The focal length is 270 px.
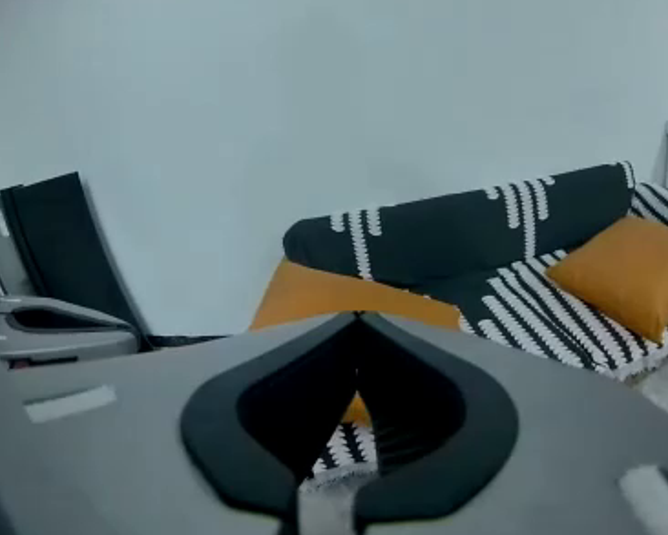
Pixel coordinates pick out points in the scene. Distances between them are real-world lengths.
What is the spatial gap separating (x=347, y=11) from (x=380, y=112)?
1.239ft

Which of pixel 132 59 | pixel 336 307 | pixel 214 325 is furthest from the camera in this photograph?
pixel 214 325

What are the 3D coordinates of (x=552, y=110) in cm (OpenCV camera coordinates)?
(86.5, -56.9, 76.6)

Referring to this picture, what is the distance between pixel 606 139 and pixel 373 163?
3.580ft

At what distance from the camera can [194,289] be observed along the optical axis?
1.29 metres

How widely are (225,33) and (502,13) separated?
3.408ft

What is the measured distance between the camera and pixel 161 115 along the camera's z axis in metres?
0.89

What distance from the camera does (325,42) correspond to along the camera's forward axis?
28.60 inches

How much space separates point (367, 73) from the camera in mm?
772

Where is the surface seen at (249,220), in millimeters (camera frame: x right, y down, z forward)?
(-341, -179, 1081)

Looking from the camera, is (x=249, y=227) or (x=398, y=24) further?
(x=249, y=227)

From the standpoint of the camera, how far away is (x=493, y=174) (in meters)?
0.92

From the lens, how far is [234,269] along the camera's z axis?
1.21 meters

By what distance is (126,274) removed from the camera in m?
1.29

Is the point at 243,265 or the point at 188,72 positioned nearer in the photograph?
the point at 188,72

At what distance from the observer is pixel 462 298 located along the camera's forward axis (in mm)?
896

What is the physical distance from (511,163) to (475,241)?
350 mm

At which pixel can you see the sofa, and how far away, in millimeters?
[493, 238], 953 millimeters
